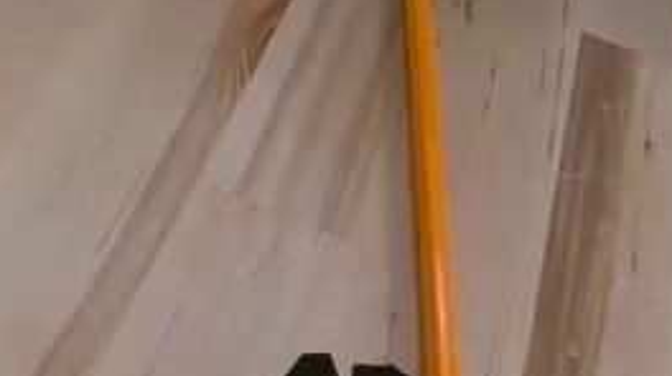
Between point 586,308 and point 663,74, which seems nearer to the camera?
point 586,308

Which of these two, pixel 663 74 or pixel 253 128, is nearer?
pixel 253 128

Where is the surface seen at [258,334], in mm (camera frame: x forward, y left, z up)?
(179, 17, -32)

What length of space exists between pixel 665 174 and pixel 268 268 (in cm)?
12.4

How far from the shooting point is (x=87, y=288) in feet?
0.576

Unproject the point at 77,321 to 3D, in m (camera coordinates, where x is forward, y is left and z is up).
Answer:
(0.170, 0.055, -0.028)

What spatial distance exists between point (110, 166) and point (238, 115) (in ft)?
0.124

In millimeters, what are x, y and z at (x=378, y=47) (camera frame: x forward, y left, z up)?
(248, -12, 41)

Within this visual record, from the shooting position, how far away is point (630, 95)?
0.262m

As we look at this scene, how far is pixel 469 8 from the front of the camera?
0.270m

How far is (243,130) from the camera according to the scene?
0.703 feet

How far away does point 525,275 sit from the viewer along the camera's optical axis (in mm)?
208

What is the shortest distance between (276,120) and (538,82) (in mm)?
85

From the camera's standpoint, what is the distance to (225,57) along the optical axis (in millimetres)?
230

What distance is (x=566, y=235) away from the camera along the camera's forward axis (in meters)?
0.220

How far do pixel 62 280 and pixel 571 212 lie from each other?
13.3 centimetres

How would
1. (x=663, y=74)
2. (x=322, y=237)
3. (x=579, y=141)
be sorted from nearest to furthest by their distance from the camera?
(x=322, y=237) < (x=579, y=141) < (x=663, y=74)

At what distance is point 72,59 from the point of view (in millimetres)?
215

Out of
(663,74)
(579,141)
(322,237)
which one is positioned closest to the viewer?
(322,237)

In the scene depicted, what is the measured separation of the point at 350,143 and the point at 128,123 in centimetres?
5.8

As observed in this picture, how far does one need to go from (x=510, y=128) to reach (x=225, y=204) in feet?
0.291

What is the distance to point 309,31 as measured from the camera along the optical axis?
244mm

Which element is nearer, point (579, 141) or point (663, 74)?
point (579, 141)
